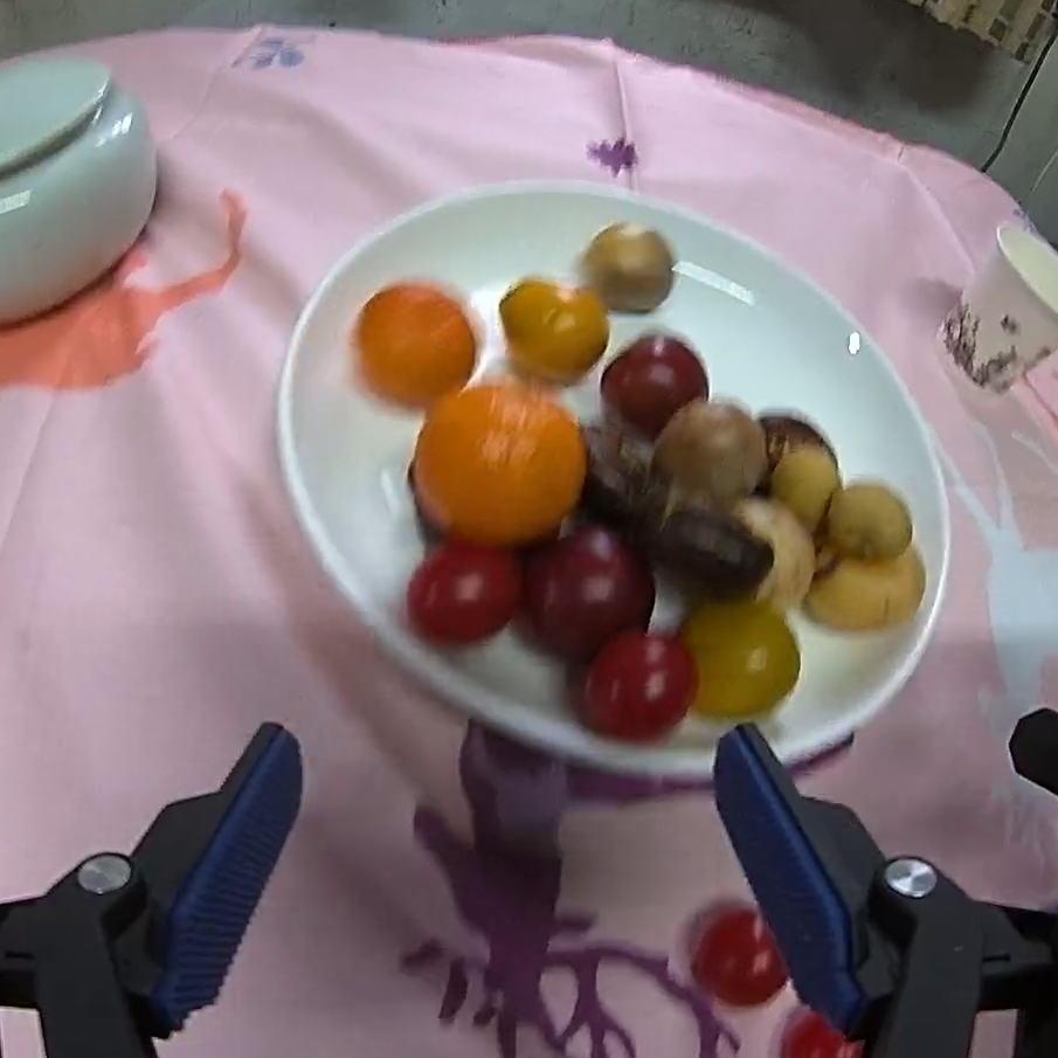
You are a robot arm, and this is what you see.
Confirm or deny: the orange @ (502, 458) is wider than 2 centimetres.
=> yep
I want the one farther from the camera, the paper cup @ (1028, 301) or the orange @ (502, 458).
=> the paper cup
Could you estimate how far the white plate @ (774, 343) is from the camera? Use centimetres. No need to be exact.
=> 30 centimetres
